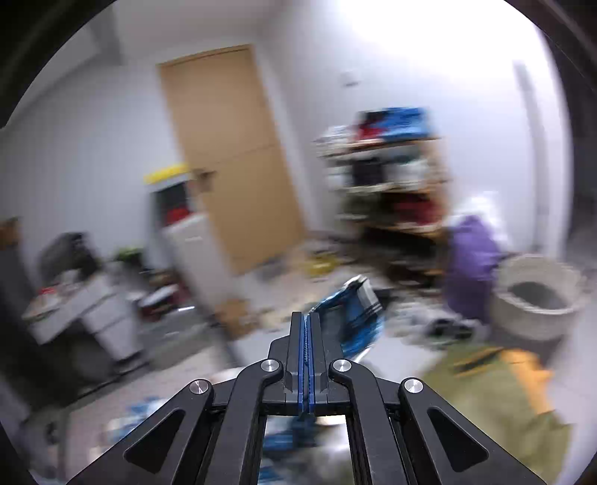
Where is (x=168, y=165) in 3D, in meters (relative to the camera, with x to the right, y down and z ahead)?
(-0.993, -0.662, 1.359)

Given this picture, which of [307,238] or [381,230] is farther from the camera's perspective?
[307,238]

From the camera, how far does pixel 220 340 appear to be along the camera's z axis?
1305 millimetres

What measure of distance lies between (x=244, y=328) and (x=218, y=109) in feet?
5.17

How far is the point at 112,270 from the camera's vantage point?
1253mm

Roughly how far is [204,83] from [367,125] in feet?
4.29

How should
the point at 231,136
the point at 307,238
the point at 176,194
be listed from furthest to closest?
the point at 307,238 → the point at 231,136 → the point at 176,194

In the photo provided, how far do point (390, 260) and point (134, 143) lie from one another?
1.88 m

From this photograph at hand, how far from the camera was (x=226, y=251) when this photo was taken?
180.6 cm

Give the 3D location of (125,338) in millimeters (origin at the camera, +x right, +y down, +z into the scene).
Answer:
(-1242, 558, 1155)

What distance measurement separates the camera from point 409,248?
1.10m

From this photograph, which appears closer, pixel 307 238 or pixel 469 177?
pixel 469 177

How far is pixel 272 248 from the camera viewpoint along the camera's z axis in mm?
1987

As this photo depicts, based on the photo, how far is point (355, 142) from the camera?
95.6 cm

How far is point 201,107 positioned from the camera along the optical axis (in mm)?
1323

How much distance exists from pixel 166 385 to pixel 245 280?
1056mm

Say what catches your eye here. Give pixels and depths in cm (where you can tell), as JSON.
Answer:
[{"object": "woven basket", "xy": [537, 302]}, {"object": "yellow-green cloth", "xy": [496, 396]}, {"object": "purple garment", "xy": [470, 261], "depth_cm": 76.5}, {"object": "plaid sleeve cuff", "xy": [355, 313]}]

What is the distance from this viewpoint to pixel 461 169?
81.4 centimetres
